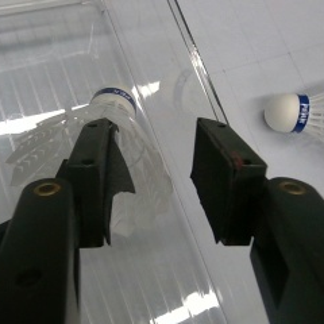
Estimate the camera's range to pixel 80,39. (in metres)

Roughly 0.184 metres.

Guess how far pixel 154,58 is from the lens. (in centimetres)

Estimated at 19.8 centimetres.

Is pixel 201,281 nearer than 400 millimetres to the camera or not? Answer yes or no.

yes

